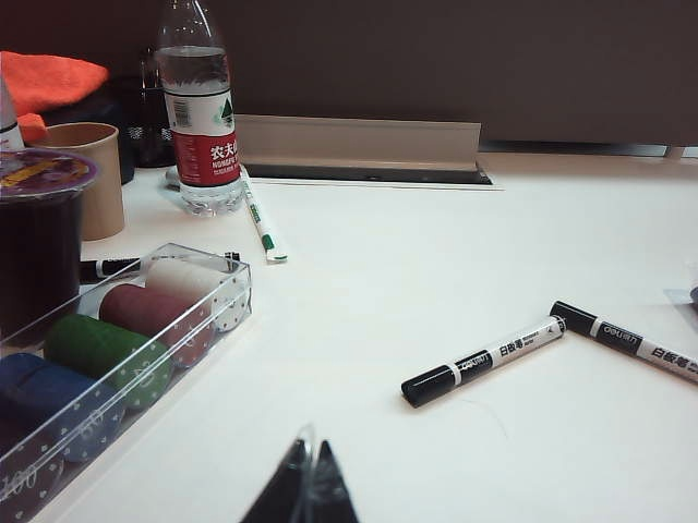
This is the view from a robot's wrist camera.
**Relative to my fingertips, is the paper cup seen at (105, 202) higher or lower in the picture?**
higher

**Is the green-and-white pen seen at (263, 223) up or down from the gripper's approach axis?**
down

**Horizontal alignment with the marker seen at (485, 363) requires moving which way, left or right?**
right

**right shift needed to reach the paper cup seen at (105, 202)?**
no

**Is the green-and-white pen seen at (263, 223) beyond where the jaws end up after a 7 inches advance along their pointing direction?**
yes

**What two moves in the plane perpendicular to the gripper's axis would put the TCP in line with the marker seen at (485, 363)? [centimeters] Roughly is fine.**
9 centimeters to the right / 13 centimeters down

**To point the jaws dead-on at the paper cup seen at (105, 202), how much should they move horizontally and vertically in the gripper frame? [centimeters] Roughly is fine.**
23 centimeters to the left / 9 centimeters down

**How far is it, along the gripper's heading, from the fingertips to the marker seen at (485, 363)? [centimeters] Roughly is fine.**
19 centimeters

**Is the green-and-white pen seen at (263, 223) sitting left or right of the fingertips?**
left

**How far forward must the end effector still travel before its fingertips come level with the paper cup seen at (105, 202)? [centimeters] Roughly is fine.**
36 centimeters

